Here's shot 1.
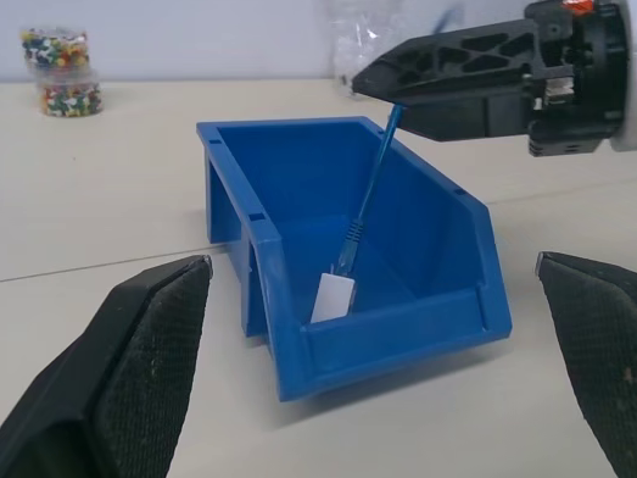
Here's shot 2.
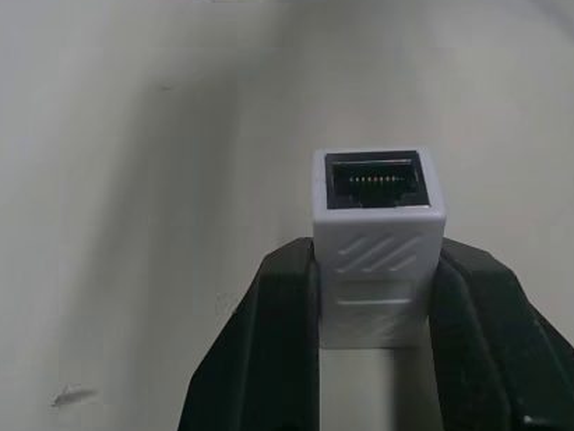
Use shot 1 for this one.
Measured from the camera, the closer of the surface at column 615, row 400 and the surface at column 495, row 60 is the surface at column 615, row 400.
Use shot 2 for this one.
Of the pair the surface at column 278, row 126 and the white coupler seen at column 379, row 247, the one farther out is the surface at column 278, row 126.
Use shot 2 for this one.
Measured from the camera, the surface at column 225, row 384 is 6.6 centimetres away.
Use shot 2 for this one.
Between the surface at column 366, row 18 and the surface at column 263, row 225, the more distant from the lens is the surface at column 366, row 18.
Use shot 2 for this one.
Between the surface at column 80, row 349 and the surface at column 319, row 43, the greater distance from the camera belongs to the surface at column 319, row 43.
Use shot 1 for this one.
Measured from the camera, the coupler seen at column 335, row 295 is 26.7 centimetres away.
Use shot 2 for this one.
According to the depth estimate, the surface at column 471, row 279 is 7.6 centimetres from the camera.
